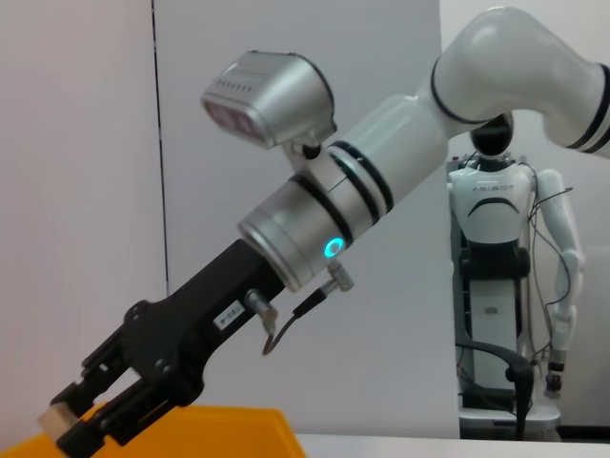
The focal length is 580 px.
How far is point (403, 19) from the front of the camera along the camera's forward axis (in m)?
0.751

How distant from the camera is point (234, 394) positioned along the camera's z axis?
818 mm

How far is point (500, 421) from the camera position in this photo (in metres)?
2.200

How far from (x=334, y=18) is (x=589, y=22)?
199.0 centimetres

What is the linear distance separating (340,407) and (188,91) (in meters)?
0.480

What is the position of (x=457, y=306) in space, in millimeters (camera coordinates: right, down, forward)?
(668, 316, 2449)

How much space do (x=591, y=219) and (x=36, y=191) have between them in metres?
2.379

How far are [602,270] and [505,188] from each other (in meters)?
0.703

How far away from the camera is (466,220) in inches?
87.96

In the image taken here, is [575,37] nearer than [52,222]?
No

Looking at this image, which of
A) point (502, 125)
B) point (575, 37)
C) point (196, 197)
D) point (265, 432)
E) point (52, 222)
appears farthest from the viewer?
point (575, 37)

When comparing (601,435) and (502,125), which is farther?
(601,435)

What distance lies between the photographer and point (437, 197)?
2.477 ft

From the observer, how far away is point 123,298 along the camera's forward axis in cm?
72.7

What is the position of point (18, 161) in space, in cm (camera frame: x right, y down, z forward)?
(-27.1, -6.7, 56.7)

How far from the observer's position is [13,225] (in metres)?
0.560

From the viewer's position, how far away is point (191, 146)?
31.66 inches

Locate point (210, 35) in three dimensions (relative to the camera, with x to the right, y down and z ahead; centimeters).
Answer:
(-12.0, -26.5, 79.0)

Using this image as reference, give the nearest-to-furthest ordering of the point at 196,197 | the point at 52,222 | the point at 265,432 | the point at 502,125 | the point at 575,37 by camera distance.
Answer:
the point at 265,432, the point at 52,222, the point at 196,197, the point at 502,125, the point at 575,37

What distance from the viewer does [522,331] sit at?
241.6 centimetres

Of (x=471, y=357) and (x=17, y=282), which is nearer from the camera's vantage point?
(x=17, y=282)

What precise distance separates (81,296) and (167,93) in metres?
0.309

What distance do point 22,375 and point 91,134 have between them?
27.5cm
